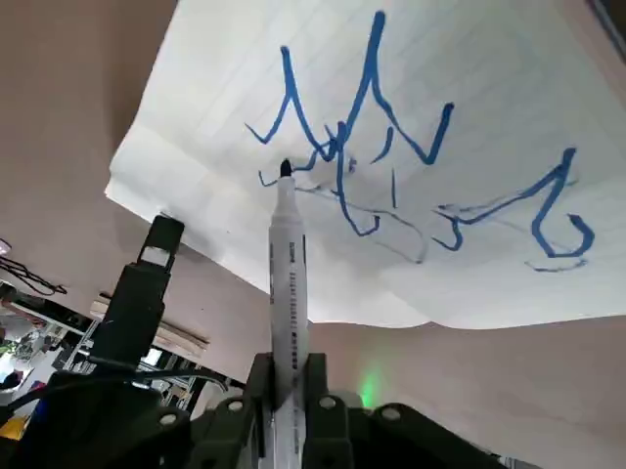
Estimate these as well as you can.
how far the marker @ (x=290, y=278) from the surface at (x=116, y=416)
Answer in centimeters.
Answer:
about 18.7 cm
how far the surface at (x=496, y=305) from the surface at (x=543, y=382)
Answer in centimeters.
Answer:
about 15.2 cm
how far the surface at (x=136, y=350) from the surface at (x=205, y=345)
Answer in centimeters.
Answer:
about 59.2 cm
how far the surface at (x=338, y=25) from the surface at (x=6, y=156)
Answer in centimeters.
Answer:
about 30.7 cm
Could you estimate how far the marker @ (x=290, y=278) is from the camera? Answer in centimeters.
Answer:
about 14.0 cm
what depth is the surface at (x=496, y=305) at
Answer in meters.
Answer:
about 0.197 m
